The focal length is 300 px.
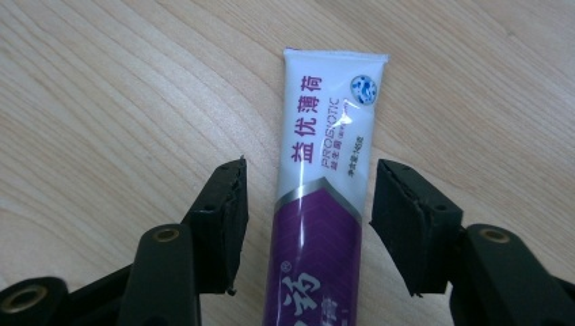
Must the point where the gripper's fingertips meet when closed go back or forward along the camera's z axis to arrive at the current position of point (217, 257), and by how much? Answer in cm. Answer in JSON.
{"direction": "back", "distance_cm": 4.0}

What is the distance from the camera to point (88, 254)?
0.393 ft

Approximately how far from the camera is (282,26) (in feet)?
0.47

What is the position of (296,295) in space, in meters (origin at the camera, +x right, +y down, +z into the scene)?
(0.003, 0.044, 0.097)

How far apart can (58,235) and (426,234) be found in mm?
138

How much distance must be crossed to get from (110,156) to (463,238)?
13.4cm

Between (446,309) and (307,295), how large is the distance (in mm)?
62

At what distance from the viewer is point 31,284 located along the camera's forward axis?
0.06m

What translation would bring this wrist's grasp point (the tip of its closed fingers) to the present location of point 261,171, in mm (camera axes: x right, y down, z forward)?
(-20, -5, 16)

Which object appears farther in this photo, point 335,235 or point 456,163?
point 456,163

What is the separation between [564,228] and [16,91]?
0.824 ft

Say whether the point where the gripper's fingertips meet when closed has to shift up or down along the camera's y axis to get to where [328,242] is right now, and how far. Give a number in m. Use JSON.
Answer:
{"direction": "down", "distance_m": 0.020}

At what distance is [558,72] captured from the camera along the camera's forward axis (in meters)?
0.14

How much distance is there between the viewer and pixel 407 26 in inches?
5.69

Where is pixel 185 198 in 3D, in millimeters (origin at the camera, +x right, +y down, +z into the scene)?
(-43, 15, 125)

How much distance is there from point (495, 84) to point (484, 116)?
0.02 m

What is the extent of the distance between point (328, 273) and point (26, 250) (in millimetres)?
122

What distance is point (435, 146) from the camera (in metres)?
0.13

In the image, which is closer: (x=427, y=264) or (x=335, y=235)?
(x=427, y=264)

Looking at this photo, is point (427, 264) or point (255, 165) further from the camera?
point (255, 165)

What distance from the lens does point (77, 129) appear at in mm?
131

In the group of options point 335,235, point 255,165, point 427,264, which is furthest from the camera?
point 255,165

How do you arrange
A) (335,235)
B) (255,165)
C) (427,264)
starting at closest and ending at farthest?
(427,264)
(335,235)
(255,165)

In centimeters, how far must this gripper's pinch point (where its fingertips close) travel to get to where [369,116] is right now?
3.9

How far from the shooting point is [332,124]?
11.5cm

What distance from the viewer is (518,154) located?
0.13 metres

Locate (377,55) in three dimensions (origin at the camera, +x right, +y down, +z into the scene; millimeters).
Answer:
(41, -49, 132)
